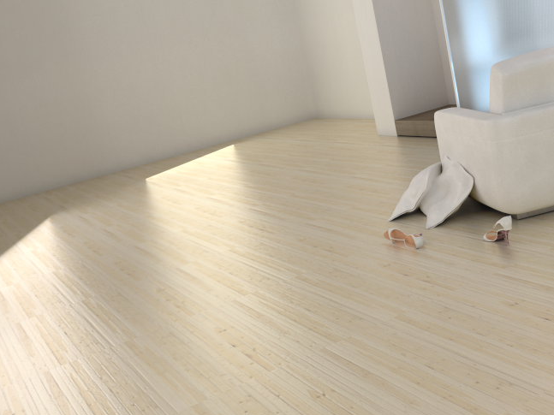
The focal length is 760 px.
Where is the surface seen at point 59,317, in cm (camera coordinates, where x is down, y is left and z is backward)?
(58, 115, -416)

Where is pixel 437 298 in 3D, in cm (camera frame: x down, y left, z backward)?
(39, -68, -320)

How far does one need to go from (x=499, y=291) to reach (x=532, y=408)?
3.12 feet

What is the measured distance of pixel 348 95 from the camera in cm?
950

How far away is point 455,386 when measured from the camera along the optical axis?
2.44 m

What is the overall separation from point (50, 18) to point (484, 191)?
643cm

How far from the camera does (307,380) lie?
2.74 metres

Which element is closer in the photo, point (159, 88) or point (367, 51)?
point (367, 51)

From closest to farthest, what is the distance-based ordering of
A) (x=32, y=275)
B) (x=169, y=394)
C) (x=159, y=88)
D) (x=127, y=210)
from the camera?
(x=169, y=394) → (x=32, y=275) → (x=127, y=210) → (x=159, y=88)

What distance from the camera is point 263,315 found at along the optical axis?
348 cm

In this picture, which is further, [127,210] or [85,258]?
[127,210]

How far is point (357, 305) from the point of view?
3327 mm

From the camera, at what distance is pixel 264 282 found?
3936 mm

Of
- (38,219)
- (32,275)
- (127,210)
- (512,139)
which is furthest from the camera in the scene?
(38,219)

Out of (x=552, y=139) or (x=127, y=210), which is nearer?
(x=552, y=139)

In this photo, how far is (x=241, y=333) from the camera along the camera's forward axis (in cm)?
333

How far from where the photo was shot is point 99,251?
17.8 feet

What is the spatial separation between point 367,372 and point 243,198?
11.8 ft

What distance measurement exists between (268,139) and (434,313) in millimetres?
6504

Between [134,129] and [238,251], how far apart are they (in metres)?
5.18

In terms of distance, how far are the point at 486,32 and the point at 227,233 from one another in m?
2.70

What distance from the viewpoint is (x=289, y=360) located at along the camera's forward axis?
2.94 metres

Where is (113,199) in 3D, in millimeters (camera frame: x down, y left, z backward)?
(-77, 1562, -7451)
